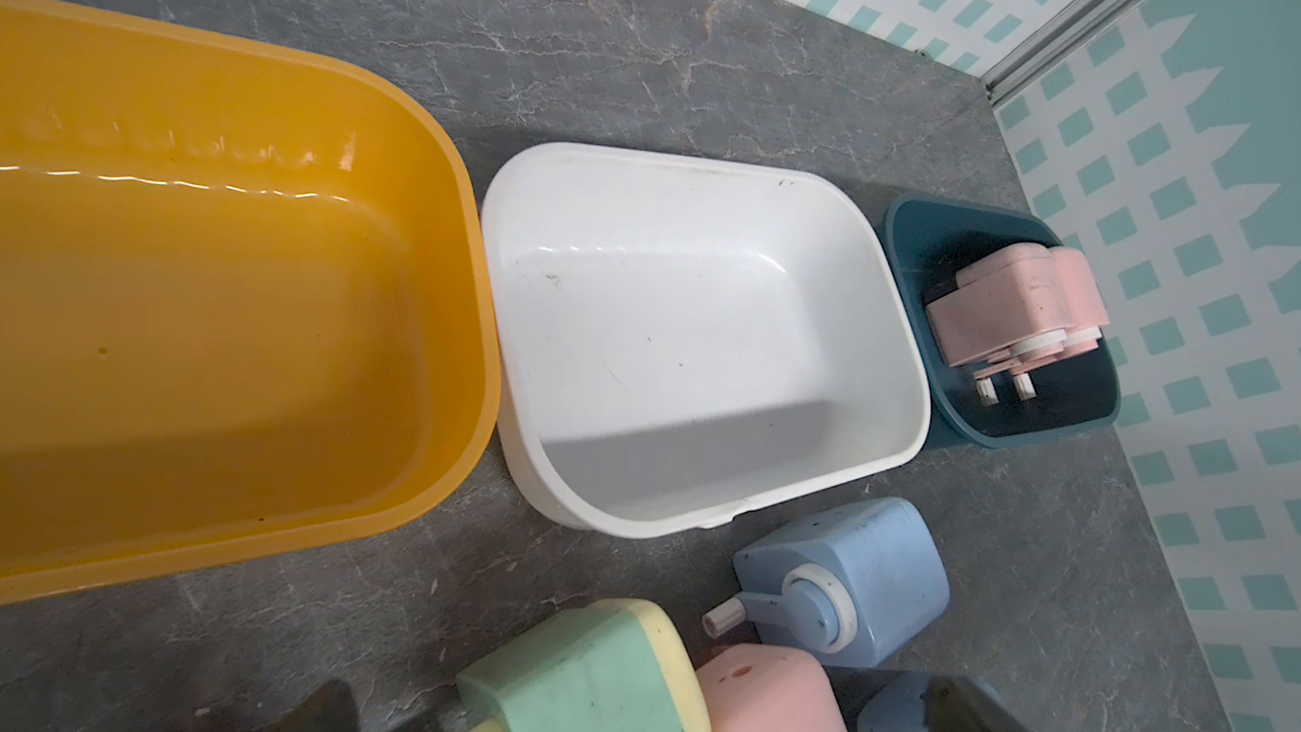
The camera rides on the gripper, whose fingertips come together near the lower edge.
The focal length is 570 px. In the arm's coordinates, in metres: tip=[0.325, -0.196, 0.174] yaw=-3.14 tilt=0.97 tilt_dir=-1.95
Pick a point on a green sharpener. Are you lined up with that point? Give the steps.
Green sharpener: at (588, 713)
Spot straight below the gripper: (488, 689)
Gap right in the picture ≈ 0.028 m
Gap up in the picture ≈ -0.006 m
Picture right, in the arm's axes = (cos(yaw), sin(yaw)) = (cos(-3.14), sin(-3.14)) = (-1.000, -0.002)
Picture up, in the arm's axes = (-sin(yaw), cos(yaw)) = (0.002, -1.000)
Move = gap right · picture right + gap up · picture up = 0.028 · (-1.000, -0.002) + (-0.006) · (0.002, -1.000) = (-0.028, 0.006) m
Goal = tip + move = (0.325, -0.196) + (-0.028, 0.006) = (0.297, -0.190) m
Distance to move = √((-0.028)² + 0.006²) = 0.029 m
Lined up (within 0.02 m)? 0.029 ≥ 0.02, so no
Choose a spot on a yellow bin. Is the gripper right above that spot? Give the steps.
Yellow bin: at (464, 236)
Spot straight below the gripper: (488, 689)
Gap right in the picture ≈ -0.024 m
Gap up in the picture ≈ 0.144 m
Picture right, in the arm's axes = (cos(yaw), sin(yaw)) = (cos(-3.14), sin(-3.14)) = (-1.000, -0.002)
Picture up, in the arm's axes = (-sin(yaw), cos(yaw)) = (0.002, -1.000)
Move = gap right · picture right + gap up · picture up = -0.024 · (-1.000, -0.002) + 0.144 · (0.002, -1.000) = (0.024, -0.144) m
Goal = tip + move = (0.325, -0.196) + (0.024, -0.144) = (0.349, -0.340) m
Distance to move = √(0.024² + (-0.144)²) = 0.146 m
Lined up (within 0.02 m)? 0.146 ≥ 0.02, so no
